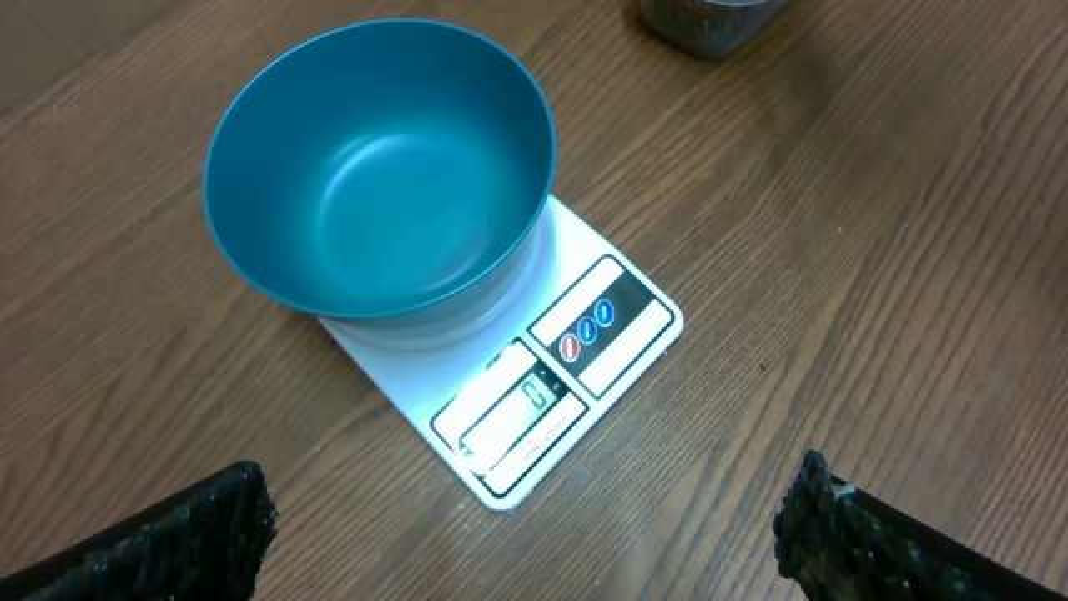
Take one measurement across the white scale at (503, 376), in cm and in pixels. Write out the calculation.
True span ≈ 15.1 cm
Edges: (410, 421), (597, 234)
Span in the image = √((597 − 410)² + (421 − 234)²) = 264 px
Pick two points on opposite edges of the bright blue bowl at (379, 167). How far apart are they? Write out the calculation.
True span ≈ 16.5 cm
Edges: (220, 248), (538, 89)
Span in the image = √((538 − 220)² + (248 − 89)²) = 356 px
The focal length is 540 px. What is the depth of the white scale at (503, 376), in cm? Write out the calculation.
Depth = focal length × true span ÷ span in the image = 540 × 15.1 ÷ 264 = 30.9 cm
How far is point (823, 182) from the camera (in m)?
0.357
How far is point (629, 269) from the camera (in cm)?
31.7
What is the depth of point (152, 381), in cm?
32.1
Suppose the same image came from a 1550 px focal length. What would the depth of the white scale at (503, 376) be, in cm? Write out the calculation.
Depth = focal length × true span ÷ span in the image = 1550 × 15.1 ÷ 264 = 88.7 cm
